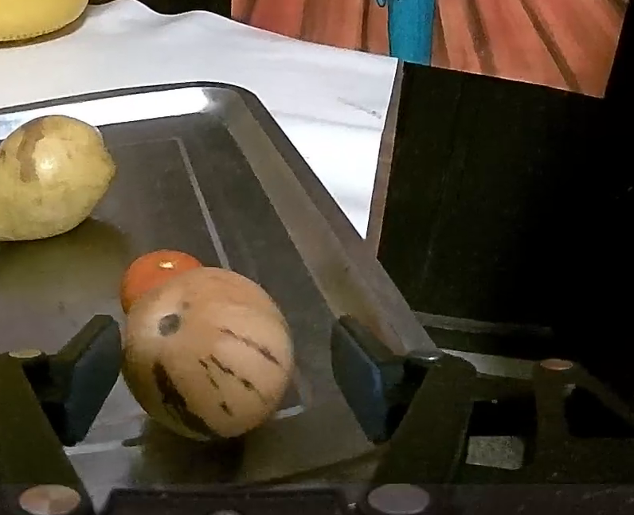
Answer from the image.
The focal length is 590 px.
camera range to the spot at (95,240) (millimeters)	256
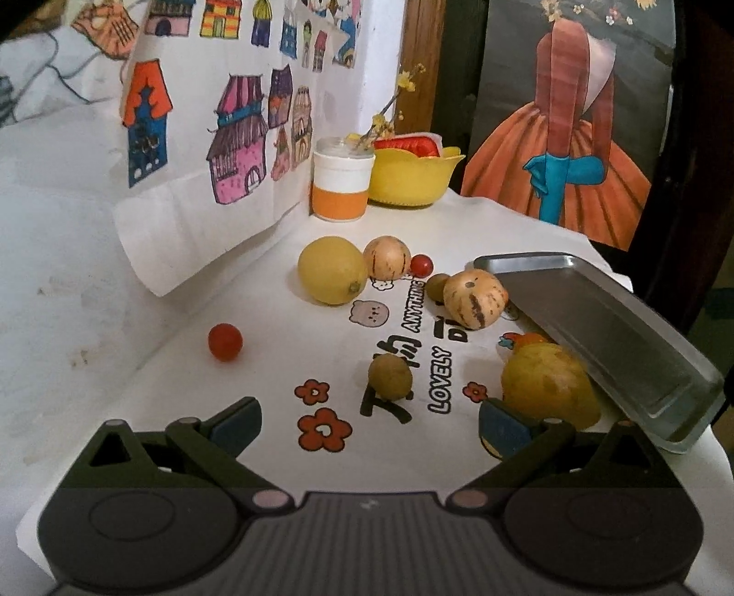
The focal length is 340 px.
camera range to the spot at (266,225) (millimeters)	320
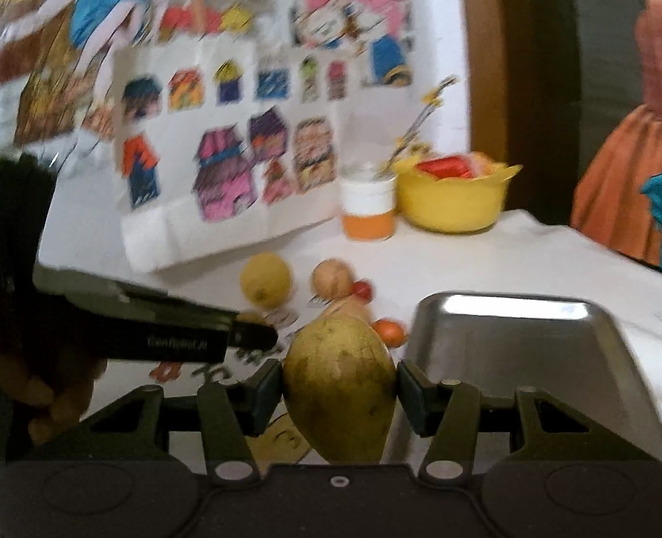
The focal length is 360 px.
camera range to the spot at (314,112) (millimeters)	468
